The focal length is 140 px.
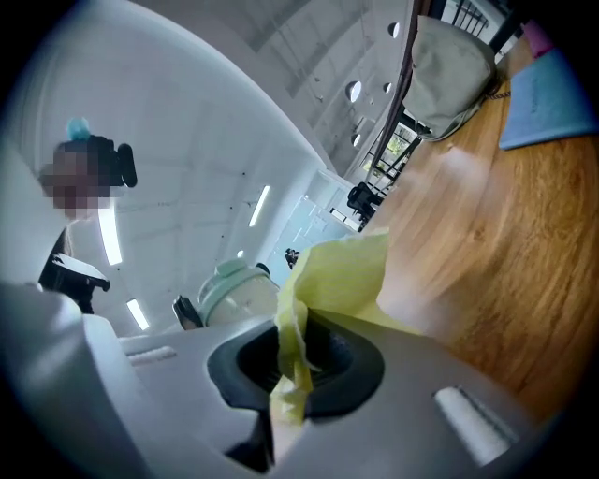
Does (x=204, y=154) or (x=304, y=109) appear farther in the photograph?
(x=304, y=109)

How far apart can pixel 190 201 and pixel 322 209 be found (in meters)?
3.486

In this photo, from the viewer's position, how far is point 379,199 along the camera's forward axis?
228.3 centimetres

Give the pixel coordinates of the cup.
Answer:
(234, 290)

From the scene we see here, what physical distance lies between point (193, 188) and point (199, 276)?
3.172 m

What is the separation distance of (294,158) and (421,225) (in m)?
4.733

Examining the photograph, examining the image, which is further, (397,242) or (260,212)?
(260,212)

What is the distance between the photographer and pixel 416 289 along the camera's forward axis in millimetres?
147

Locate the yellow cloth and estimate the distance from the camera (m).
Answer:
[336, 272], 0.105 m

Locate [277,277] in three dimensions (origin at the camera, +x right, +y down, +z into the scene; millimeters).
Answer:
(-787, 1413, 5081)

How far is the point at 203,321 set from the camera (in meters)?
0.112

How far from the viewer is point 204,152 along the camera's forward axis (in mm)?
2295

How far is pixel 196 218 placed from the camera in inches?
120.75

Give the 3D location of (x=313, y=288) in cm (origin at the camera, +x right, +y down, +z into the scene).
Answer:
(1.1, 3.8, 10.4)

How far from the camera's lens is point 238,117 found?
230.2cm

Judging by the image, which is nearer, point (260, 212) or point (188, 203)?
point (188, 203)

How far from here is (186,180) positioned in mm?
2331

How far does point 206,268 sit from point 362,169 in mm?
7586

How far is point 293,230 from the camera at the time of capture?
458.6 centimetres
